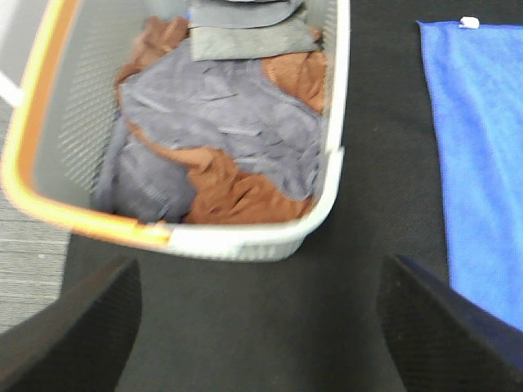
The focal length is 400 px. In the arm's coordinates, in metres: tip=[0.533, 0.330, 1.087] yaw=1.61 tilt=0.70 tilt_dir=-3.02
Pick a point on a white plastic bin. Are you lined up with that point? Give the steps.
White plastic bin: pixel (60, 128)
Where the gripper would land if it went straight down: (273, 310)
Error right in the image: about -0.197 m
Error up in the image: about 0.159 m
Image right, in the arm's axes = (cos(yaw), sin(yaw)) = (cos(1.61), sin(1.61)) = (-0.039, 0.999)
Image up, in the arm's axes = (-sin(yaw), cos(yaw)) = (-0.999, -0.039)
Move = error right * image right + error up * image up = -0.197 * (-0.039, 0.999) + 0.159 * (-0.999, -0.039) = (-0.151, -0.203) m
Target = tip + move = (0.533, 0.330) + (-0.151, -0.203) = (0.382, 0.127) m
Length of the move = sqrt((-0.151)^2 + (-0.203)^2) = 0.253 m
Lined up (within 0.02 m)? 0.253 >= 0.02, so no
